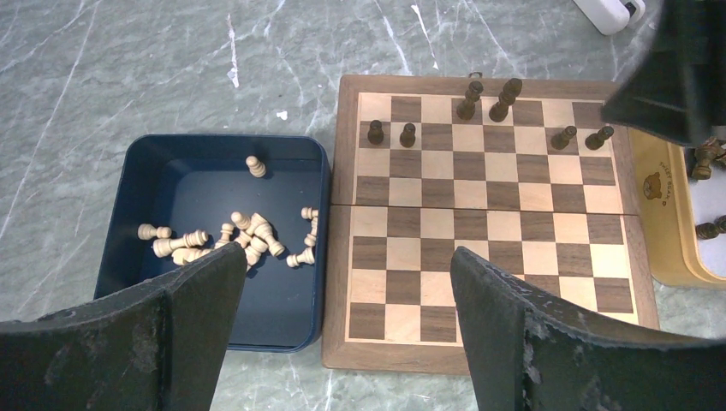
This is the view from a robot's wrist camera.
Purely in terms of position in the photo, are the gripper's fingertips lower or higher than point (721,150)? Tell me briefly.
In the photo, the gripper's fingertips appear lower than point (721,150).

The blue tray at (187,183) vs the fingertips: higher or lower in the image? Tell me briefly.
The blue tray at (187,183) is higher in the image.

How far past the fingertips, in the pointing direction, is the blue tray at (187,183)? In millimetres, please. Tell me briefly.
180 millimetres ahead.

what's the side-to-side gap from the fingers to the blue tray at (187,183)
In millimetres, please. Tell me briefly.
Roughly 178 millimetres to the left.

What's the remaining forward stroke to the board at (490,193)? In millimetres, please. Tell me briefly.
Approx. 151 millimetres.

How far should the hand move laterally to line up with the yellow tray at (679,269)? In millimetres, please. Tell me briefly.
Maybe 280 millimetres to the right.

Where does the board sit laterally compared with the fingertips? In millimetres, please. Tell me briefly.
About 125 millimetres to the right, I think.

